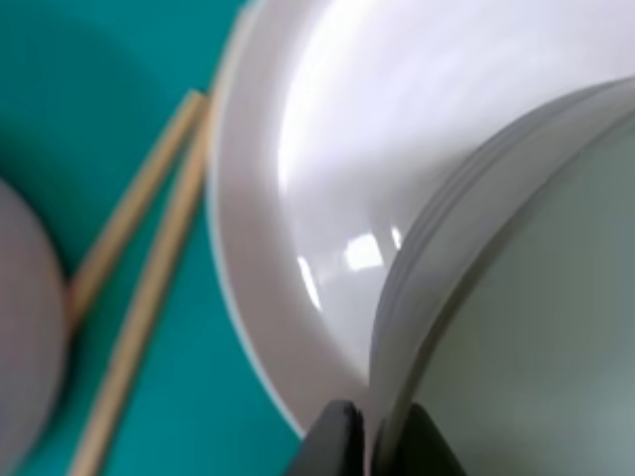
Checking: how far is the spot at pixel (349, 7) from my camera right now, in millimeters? It's roughly 173 millimeters from the lens.
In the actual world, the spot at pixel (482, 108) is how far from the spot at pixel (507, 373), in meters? That's roughly 0.079 meters.
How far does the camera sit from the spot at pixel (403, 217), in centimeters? The spot at pixel (403, 217) sits about 17.6 centimeters away.
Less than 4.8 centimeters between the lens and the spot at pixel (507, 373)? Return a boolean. false
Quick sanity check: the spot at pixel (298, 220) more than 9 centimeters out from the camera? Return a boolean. true
